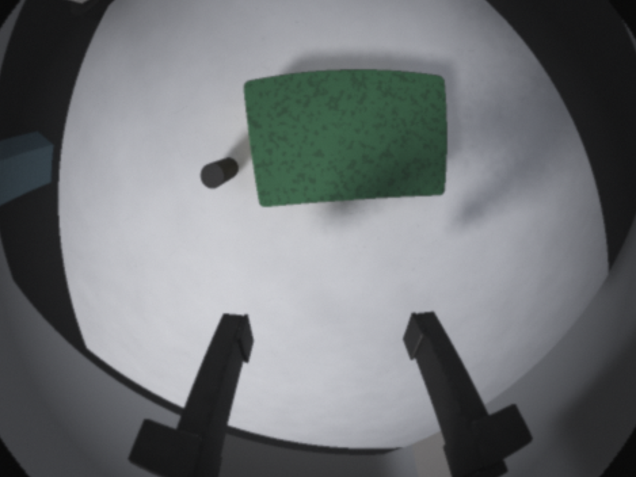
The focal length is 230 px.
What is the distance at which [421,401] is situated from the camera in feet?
1.045

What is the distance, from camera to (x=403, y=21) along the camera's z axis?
0.104 meters

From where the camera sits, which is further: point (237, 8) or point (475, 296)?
point (475, 296)

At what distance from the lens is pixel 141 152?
0.465 ft

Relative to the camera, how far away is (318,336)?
8.83 inches

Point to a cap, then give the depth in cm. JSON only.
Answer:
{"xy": [219, 172], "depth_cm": 12.4}

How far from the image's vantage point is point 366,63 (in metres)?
0.121

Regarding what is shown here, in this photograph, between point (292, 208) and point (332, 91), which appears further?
point (292, 208)

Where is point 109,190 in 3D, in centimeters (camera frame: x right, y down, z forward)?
(-19.6, -4.4, 15.3)

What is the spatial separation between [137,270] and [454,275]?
318mm

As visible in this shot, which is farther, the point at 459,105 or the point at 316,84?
the point at 459,105

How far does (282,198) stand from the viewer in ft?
0.406

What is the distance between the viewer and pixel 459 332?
0.233 metres

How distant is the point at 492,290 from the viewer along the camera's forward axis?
0.675 feet

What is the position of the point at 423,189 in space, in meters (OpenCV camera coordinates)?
(0.060, -0.028, 0.121)

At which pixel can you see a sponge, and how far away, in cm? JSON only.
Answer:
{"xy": [346, 136], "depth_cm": 10.9}

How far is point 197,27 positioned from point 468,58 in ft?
0.663

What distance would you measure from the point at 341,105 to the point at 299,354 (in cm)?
24.0

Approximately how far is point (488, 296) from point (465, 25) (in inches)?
10.46
